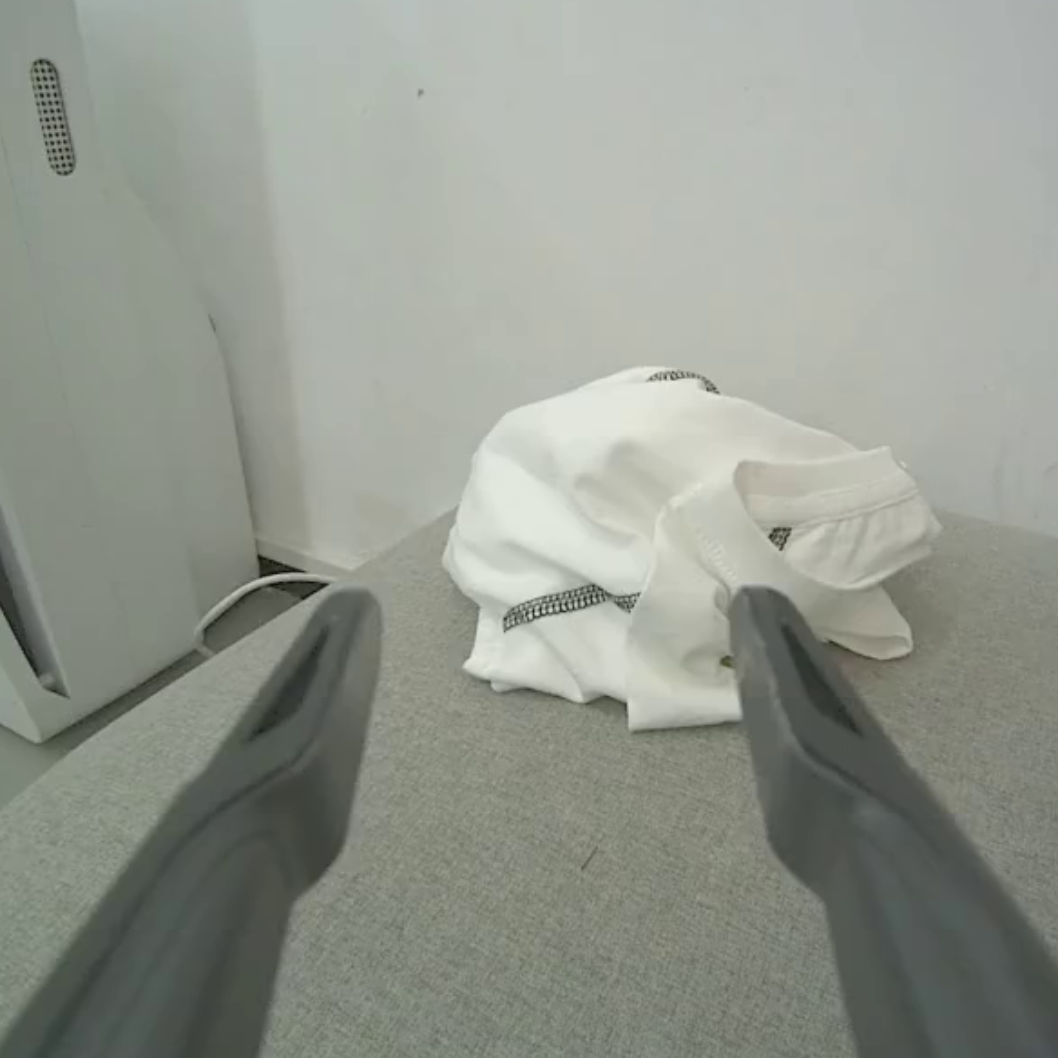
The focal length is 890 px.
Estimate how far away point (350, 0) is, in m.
0.778
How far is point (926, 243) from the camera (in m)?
0.626
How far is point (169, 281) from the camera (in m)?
0.927
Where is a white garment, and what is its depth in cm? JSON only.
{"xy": [660, 497], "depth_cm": 32.2}
